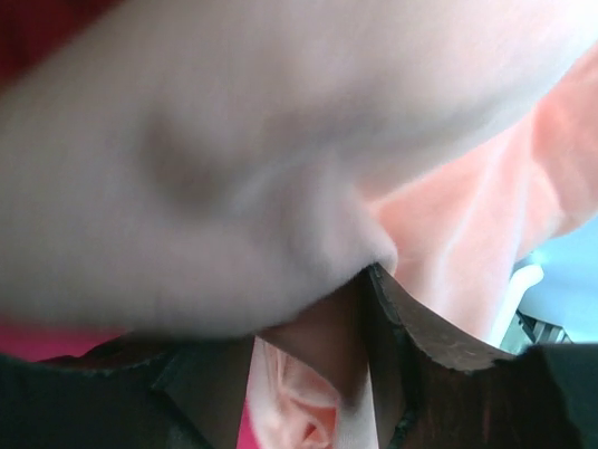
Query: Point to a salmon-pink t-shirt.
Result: <295, 118>
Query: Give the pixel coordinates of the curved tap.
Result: I don't see the curved tap anywhere in the frame.
